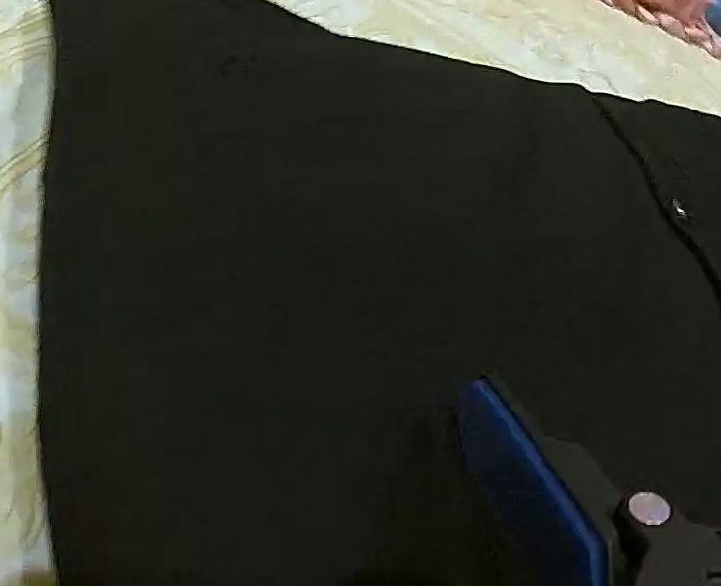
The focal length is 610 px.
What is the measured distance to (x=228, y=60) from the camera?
16.2 cm

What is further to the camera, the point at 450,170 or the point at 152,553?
the point at 450,170

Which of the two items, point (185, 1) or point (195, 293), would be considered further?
point (185, 1)

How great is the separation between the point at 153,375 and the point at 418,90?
0.126 meters

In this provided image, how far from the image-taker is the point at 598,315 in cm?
17.7

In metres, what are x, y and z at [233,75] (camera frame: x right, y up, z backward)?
(-0.034, 0.061, -0.159)

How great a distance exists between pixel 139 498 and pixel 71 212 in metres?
0.067

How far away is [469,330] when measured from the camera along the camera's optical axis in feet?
0.507

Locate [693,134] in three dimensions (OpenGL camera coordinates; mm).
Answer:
(180, 74, -277)

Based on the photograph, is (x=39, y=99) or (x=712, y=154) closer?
(x=39, y=99)

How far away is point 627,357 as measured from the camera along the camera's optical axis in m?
0.175

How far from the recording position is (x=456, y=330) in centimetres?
15.3

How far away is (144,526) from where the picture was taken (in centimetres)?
10.4

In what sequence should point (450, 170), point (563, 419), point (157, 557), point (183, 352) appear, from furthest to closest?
point (450, 170) → point (563, 419) → point (183, 352) → point (157, 557)

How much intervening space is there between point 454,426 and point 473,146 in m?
0.092

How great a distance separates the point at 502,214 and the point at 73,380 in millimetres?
127

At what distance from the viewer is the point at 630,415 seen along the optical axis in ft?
0.542

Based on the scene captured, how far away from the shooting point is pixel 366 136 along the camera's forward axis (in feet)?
0.551

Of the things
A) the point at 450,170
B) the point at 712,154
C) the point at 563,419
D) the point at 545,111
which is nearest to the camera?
the point at 563,419

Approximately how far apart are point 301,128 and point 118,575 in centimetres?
11.9

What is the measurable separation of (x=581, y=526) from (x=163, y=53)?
152 millimetres

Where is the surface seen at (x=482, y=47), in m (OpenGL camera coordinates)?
(0.068, 0.124, -0.295)

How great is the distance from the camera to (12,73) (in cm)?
15.7
